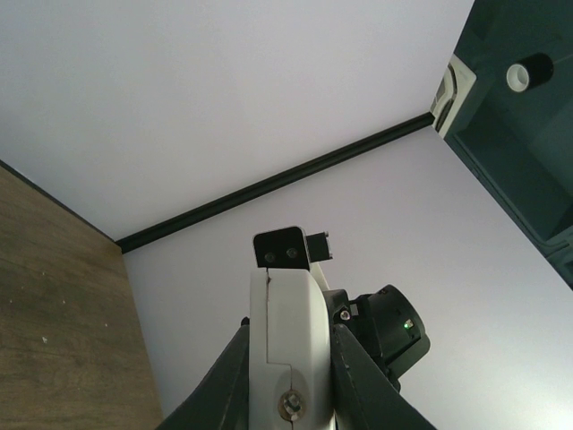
Of the spot at 258,186 and the spot at 470,150, the shallower in depth is the spot at 258,186.
The 3D distance between the spot at 27,328 and the spot at 195,227 comes to 51.1 cm.
Comparing how far the spot at 473,260 and the spot at 27,328 are from the camera, the farther is the spot at 473,260.
The distance between the lens and the spot at 486,268 is 84.9 cm.
